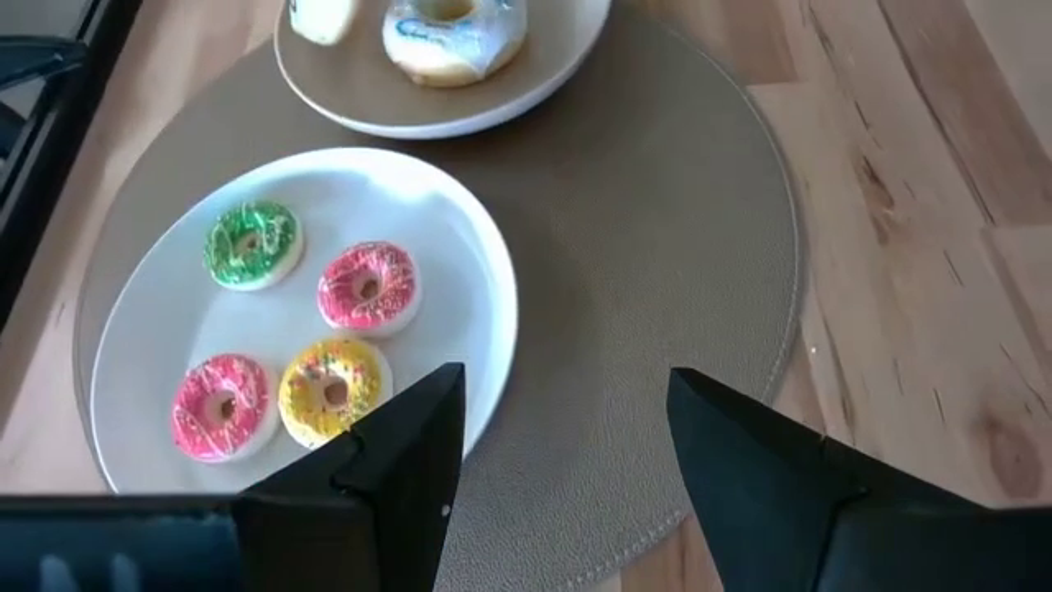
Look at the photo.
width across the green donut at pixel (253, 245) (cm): 4.9
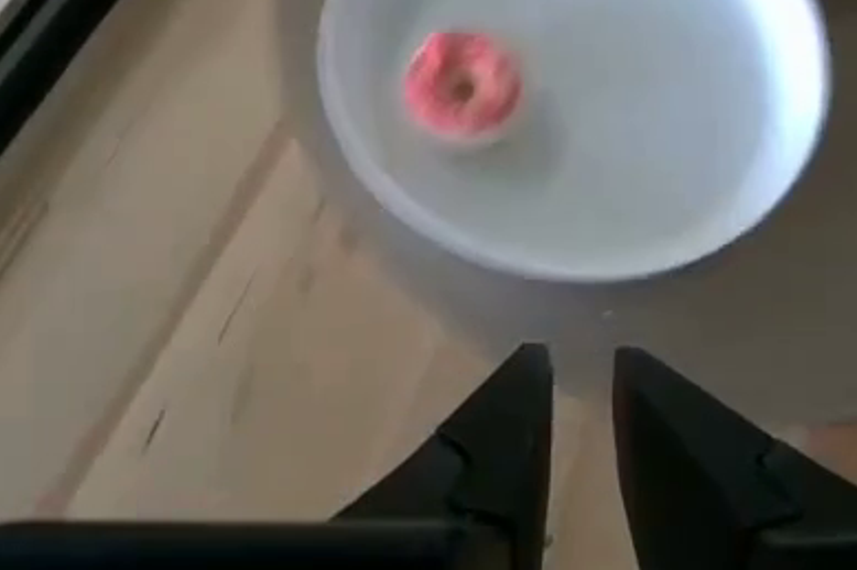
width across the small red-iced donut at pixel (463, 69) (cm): 4.4
